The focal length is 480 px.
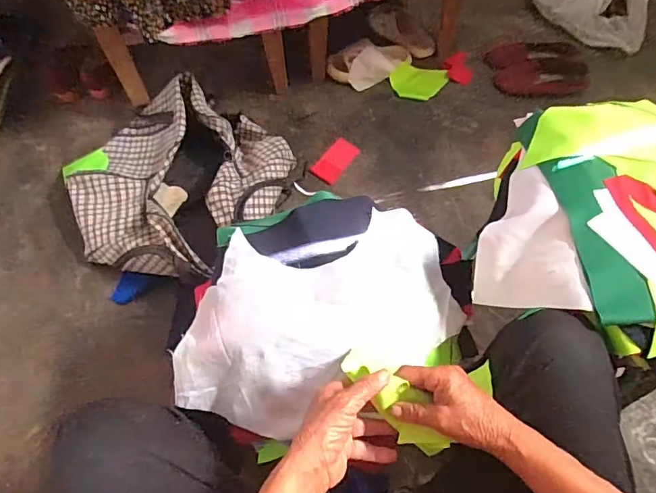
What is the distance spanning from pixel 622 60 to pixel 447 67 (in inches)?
19.54

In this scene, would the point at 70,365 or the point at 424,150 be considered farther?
the point at 424,150

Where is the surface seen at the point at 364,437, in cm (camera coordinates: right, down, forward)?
(3.8, 20.2, 50.8)

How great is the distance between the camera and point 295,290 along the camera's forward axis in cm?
63.2

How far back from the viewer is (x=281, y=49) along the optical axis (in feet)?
3.826

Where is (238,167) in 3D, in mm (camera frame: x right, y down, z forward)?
(-201, -178, 1078)

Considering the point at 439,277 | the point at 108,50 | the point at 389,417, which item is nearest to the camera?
the point at 389,417

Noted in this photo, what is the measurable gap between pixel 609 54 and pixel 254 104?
0.995m

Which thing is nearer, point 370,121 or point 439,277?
point 439,277

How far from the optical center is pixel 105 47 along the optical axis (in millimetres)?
1036

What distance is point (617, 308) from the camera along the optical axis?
0.515 metres

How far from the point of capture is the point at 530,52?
128.4 cm

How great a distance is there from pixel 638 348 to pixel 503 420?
0.597 feet

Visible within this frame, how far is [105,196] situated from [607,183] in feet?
3.102

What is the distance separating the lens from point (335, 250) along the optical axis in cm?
65.1

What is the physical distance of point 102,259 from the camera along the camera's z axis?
3.321ft

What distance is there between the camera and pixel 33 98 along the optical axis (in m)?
1.189

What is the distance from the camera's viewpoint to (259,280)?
639mm

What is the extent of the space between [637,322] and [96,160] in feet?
3.542

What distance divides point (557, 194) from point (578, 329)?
0.169 m

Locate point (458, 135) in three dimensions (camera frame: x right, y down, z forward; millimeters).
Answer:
(340, -289, 1252)

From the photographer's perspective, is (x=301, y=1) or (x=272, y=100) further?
(x=272, y=100)

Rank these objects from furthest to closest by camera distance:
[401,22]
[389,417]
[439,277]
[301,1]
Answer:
[401,22], [301,1], [439,277], [389,417]
